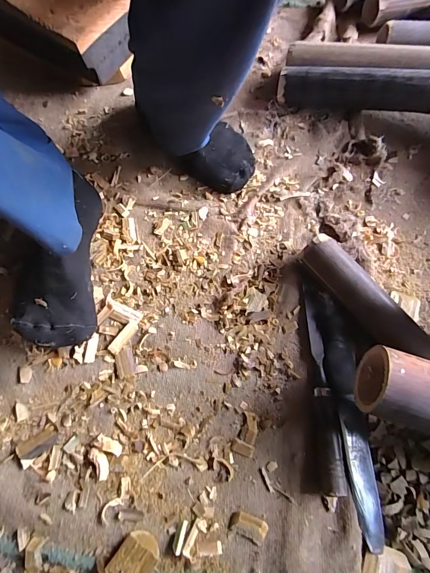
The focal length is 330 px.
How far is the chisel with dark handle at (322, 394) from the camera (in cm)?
39.9
